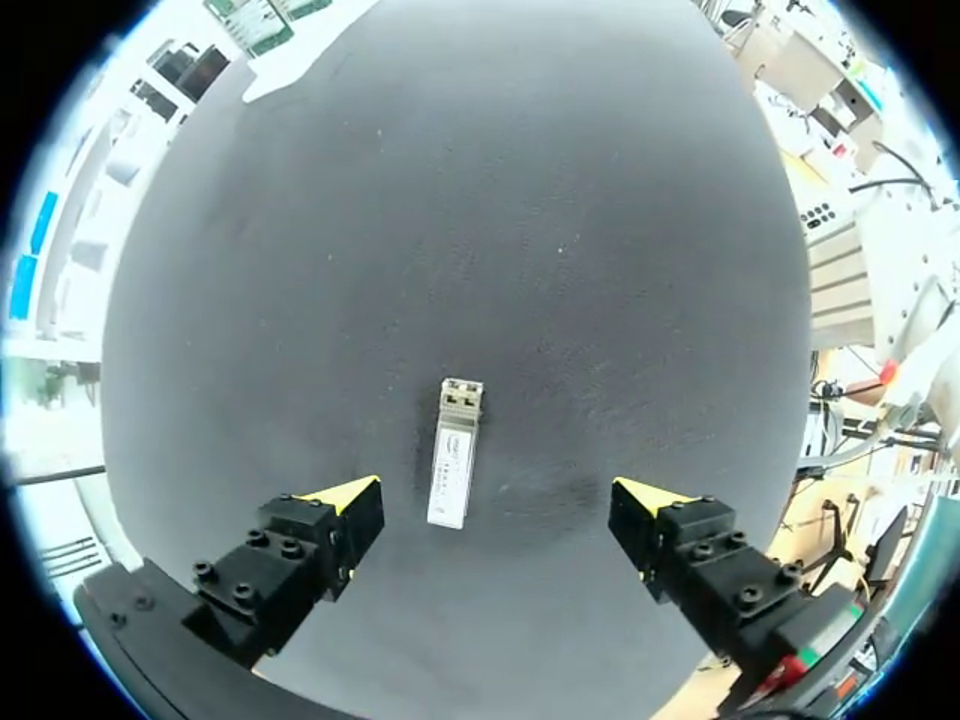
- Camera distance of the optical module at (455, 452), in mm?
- Close to 107 millimetres.
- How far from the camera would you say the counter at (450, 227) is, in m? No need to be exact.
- Roughly 0.12 metres.
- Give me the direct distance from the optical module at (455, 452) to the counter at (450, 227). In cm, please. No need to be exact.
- ~9 centimetres
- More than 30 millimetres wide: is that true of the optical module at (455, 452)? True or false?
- false
